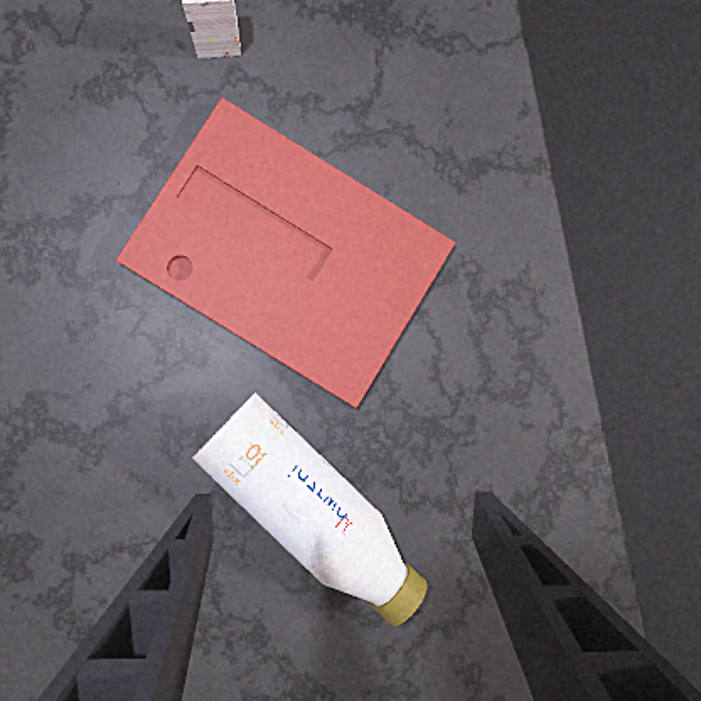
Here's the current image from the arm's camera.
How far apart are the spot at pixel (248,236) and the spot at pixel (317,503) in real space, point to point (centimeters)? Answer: Approx. 15.4 cm.
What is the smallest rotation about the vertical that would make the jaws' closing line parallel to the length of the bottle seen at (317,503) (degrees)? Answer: Approx. 44°.
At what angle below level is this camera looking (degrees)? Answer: Approx. 84°.
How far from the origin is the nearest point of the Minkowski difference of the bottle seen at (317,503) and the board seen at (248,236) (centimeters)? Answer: Approx. 2.3 cm.
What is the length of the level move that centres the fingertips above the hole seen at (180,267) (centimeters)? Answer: Approx. 11.3 cm.
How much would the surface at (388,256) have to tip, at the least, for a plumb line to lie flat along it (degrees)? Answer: Approx. 90°.
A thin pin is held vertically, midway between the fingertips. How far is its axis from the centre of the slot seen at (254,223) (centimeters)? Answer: Approx. 11.7 cm.
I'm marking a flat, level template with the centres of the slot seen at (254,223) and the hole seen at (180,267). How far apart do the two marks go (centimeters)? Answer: Approx. 5.0 cm.
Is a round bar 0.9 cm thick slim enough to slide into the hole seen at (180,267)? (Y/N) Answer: Y.
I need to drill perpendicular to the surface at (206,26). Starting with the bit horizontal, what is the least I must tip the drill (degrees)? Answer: Approx. 0°.
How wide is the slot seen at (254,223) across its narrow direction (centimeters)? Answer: Approx. 2.3 cm.
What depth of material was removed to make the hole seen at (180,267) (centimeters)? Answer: Approx. 0.6 cm.
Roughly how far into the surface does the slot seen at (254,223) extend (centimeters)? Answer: Approx. 0.4 cm.
